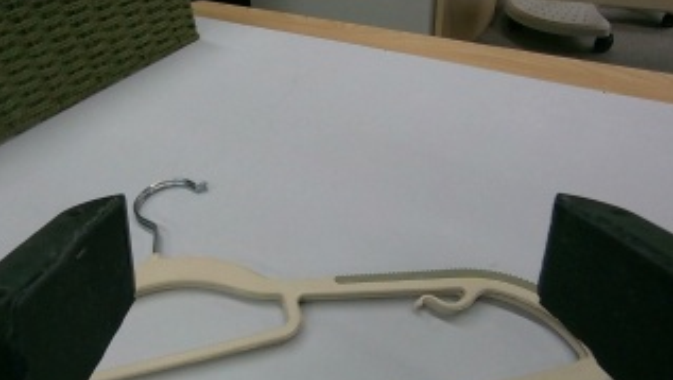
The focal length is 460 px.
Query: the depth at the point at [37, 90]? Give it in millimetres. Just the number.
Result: 401
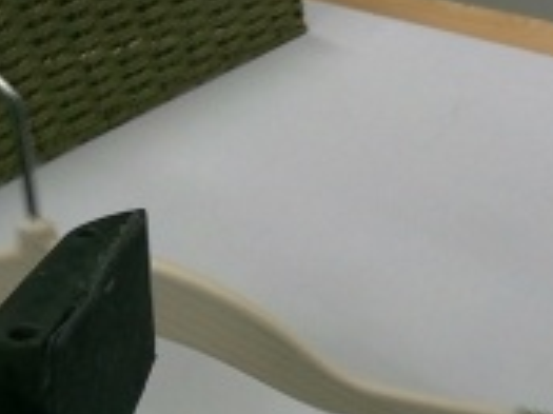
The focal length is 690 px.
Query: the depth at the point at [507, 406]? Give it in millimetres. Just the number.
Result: 252
